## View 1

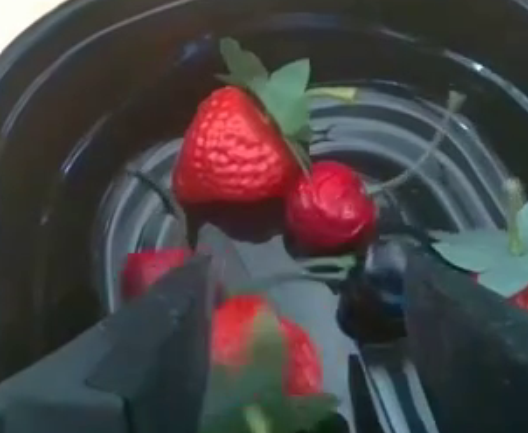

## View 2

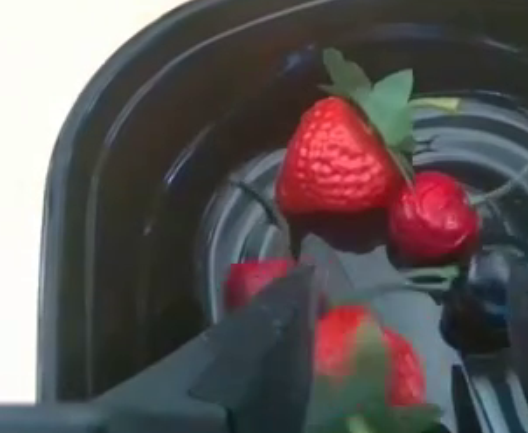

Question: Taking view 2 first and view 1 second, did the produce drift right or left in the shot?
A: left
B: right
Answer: A

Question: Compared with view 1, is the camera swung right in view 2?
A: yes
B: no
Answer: B

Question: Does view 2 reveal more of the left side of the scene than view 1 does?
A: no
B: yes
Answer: B

